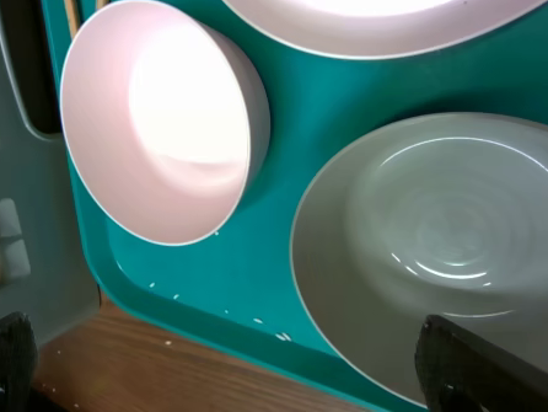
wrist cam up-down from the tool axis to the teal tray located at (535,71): up by 0.05 m
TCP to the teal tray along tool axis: 0.08 m
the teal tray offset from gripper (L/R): right by 0.12 m
